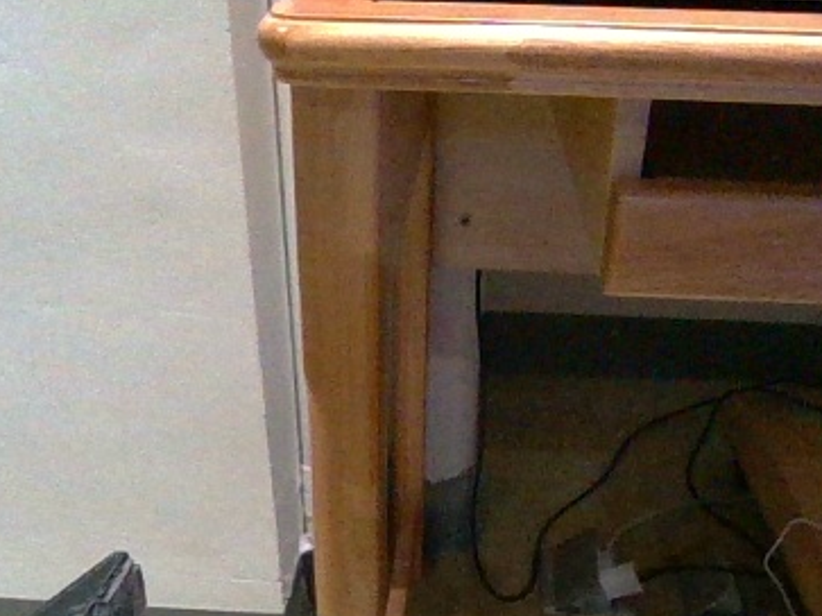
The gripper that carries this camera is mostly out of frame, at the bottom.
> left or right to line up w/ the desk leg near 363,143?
Left.
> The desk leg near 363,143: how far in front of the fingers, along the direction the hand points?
29.6 cm.
